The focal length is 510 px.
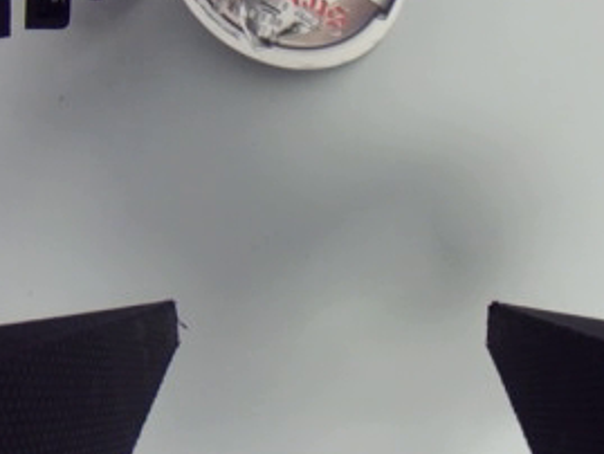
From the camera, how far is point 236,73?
21.0 cm

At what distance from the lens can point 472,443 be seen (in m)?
0.158

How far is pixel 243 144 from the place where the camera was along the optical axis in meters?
0.202

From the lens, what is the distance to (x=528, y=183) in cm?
17.0

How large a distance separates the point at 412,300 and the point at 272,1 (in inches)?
4.62

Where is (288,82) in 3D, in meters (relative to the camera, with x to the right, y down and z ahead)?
(-0.006, -0.059, 0.203)

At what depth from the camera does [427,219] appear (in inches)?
7.01

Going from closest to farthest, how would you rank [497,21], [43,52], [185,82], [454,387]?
[454,387] < [497,21] < [185,82] < [43,52]

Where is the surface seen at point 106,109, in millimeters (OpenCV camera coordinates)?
(-93, -54, 226)

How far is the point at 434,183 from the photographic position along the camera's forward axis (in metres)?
0.180

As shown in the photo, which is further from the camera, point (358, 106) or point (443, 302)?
point (358, 106)

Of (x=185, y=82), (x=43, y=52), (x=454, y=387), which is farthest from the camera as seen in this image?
(x=43, y=52)

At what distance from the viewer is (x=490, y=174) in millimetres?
175

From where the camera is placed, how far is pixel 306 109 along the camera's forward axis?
198mm

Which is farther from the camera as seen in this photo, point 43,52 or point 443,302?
point 43,52

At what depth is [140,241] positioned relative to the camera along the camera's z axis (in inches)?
8.11

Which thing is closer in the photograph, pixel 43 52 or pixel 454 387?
pixel 454 387

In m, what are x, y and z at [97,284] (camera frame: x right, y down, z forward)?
(-0.088, 0.026, 0.208)

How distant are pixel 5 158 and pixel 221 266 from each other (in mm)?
144

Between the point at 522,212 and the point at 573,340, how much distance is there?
0.104 metres

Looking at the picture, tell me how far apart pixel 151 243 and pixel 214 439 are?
82 millimetres

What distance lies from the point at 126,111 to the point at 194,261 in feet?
0.263

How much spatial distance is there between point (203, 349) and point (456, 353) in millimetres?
93
